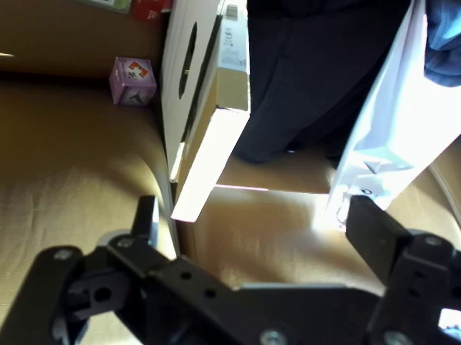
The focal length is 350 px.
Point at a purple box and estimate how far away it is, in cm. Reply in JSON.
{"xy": [131, 78], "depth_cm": 59.5}
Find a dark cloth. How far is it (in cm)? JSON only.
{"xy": [460, 18], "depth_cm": 39.9}
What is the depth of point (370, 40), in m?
0.44
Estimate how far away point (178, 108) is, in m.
0.48
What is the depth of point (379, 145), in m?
0.35
